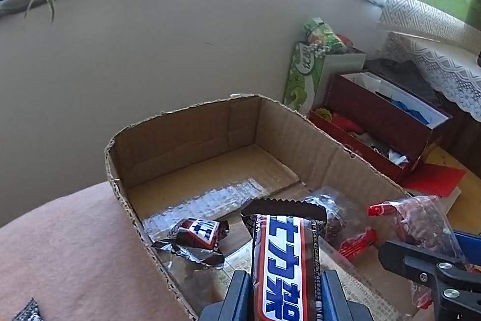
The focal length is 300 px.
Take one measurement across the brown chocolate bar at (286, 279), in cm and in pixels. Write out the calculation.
Real size ≈ 2.6 cm
Edges: (252, 279), (320, 279)
Size in the image = 320 - 252 = 68 px
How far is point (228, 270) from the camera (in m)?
0.166
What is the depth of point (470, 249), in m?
0.161
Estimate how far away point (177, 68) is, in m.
0.601
